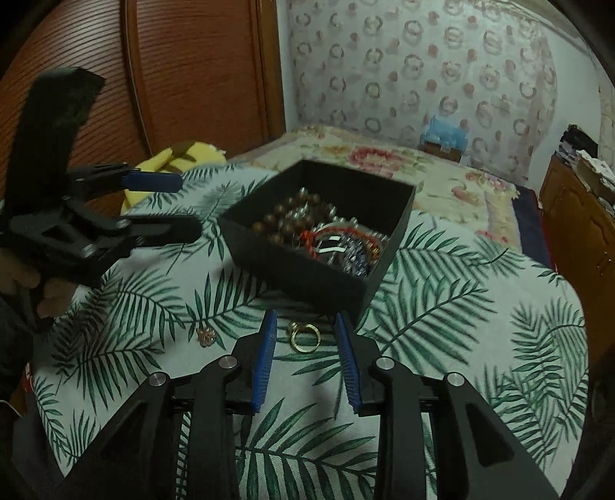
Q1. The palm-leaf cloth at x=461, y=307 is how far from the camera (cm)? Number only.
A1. 16.7

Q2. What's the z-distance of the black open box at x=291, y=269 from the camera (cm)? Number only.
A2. 16.0

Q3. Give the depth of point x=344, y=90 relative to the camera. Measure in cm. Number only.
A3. 163.9

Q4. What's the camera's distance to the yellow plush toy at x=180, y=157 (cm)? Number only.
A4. 62.6

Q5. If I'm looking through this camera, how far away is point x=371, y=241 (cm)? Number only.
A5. 19.4

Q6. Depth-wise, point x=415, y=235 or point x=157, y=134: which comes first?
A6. point x=415, y=235

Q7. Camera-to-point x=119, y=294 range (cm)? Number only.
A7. 20.1

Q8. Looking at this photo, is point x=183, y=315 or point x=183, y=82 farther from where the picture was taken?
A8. point x=183, y=82

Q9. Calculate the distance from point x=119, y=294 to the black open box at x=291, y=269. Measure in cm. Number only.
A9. 20.5

